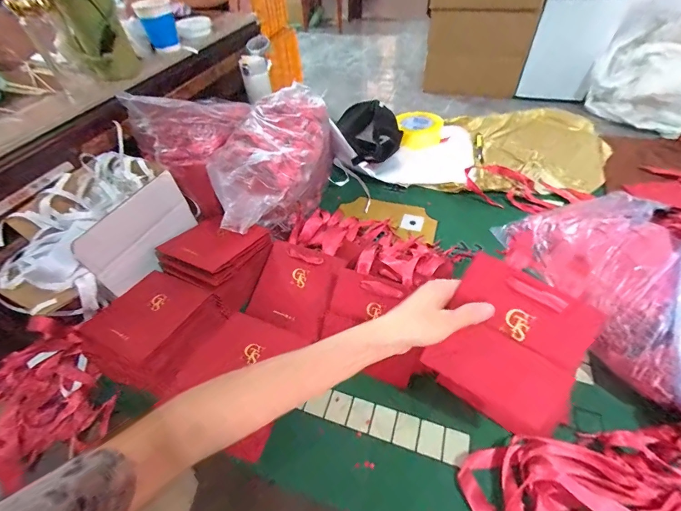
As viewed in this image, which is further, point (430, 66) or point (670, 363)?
point (430, 66)

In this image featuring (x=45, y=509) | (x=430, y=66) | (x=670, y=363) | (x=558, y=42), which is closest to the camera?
(x=45, y=509)

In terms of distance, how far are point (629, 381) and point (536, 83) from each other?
1.945 meters

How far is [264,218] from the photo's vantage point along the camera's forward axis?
60.9 cm

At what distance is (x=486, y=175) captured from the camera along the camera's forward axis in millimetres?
710

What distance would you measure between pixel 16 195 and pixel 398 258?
583 millimetres

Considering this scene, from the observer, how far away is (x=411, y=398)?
44.1cm

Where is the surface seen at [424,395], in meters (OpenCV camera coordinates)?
(0.118, 0.196, 0.443)

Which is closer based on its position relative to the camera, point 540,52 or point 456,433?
point 456,433

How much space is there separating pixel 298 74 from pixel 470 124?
1.263 meters

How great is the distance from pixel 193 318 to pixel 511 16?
238.4cm

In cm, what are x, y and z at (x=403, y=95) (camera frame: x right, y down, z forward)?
(42.5, -107.4, 213.0)

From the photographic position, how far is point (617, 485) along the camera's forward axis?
13.51 inches

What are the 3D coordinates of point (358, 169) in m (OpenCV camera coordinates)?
(0.042, -0.198, 0.729)

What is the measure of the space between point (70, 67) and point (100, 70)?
12.1 cm

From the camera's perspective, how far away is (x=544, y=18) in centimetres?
159.4

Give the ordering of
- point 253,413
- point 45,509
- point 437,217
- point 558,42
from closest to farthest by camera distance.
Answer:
point 45,509 → point 253,413 → point 437,217 → point 558,42

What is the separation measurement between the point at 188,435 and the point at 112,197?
464 mm

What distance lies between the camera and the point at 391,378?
45.4 centimetres

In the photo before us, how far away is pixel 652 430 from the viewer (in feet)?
1.262

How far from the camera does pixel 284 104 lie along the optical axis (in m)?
0.628

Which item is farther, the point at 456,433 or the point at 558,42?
the point at 558,42

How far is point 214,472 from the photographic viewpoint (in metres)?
0.465
